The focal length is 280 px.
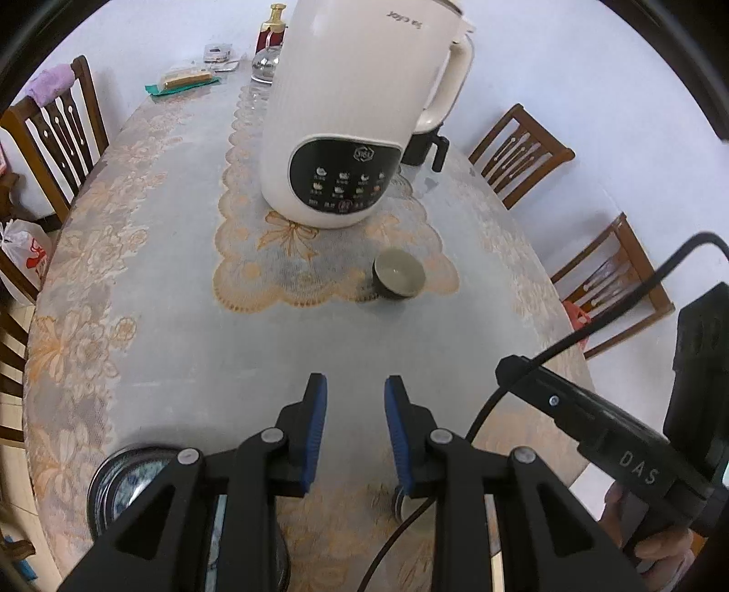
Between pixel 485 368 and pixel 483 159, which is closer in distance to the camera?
pixel 485 368

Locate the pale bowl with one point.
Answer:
[413,510]

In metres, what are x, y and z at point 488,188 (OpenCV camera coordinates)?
(0.310, -0.281, 0.541)

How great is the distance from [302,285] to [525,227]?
120.4 centimetres

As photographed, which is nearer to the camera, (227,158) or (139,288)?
(139,288)

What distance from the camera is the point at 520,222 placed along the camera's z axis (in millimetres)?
1076

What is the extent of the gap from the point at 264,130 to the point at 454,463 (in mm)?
311

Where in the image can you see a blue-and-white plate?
[132, 478]

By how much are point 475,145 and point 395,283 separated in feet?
4.223

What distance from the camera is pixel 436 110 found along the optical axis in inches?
10.29

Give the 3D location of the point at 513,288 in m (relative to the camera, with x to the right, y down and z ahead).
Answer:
(0.254, -0.036, 0.388)

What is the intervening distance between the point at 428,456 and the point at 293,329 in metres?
0.200

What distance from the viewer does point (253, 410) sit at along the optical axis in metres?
0.210

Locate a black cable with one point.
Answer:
(591, 329)

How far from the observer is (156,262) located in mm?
240

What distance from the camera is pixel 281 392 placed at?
224 mm

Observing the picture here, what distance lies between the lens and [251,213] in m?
0.306

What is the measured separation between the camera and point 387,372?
262mm

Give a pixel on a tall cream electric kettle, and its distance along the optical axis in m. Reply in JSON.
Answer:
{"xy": [356, 114], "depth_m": 0.191}

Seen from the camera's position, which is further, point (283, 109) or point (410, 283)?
point (410, 283)

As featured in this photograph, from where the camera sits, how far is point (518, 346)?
1.095ft
